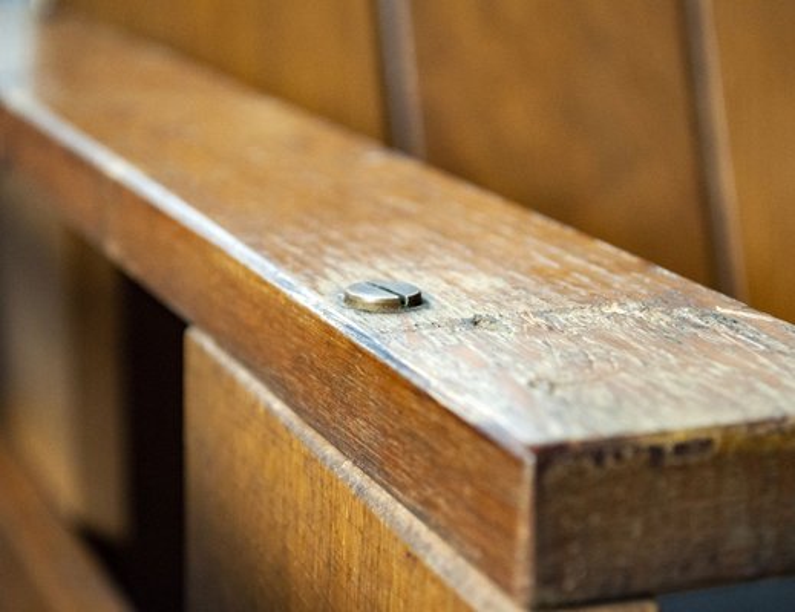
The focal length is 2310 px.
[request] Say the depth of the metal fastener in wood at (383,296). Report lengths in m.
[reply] 0.383 m
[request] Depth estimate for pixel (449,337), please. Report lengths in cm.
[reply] 36.6 cm
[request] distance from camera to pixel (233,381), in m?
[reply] 0.427 m
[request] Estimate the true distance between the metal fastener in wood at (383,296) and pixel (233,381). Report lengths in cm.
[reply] 5.4 cm
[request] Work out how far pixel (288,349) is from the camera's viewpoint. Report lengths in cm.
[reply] 39.4 cm
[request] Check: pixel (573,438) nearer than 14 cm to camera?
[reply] no
